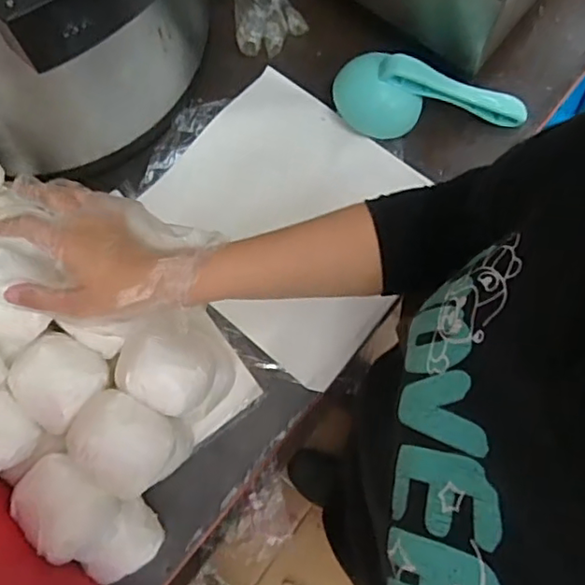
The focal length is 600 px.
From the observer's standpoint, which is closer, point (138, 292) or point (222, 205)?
point (138, 292)

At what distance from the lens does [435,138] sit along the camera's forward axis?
655 millimetres

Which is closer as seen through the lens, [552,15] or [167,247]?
[167,247]

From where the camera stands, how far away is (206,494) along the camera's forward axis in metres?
0.576

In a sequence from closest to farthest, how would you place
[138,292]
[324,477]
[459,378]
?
1. [459,378]
2. [138,292]
3. [324,477]

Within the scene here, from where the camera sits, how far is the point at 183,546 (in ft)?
1.835

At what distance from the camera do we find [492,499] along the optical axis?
26.2 centimetres

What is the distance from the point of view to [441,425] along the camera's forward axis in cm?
30.1

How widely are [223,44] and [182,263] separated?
37.1 centimetres

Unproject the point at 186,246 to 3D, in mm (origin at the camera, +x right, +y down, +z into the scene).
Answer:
(-83, -36, 466)

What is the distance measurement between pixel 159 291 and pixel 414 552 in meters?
0.245

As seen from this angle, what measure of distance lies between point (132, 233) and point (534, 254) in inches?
11.65

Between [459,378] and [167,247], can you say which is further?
[167,247]

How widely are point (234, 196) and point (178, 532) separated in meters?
0.343

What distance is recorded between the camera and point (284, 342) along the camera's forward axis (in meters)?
0.592

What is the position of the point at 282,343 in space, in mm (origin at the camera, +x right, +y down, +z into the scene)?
(-10, 50, 592)

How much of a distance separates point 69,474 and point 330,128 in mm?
433

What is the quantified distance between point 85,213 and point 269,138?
0.261 meters

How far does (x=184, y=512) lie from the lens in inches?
22.46

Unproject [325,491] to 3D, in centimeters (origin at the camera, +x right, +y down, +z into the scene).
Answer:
(7.6, 45.4, 136.8)

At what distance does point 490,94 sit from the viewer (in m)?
0.639

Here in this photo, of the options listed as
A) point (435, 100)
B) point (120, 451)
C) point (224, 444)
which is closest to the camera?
point (120, 451)

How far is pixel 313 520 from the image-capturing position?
134.3 centimetres
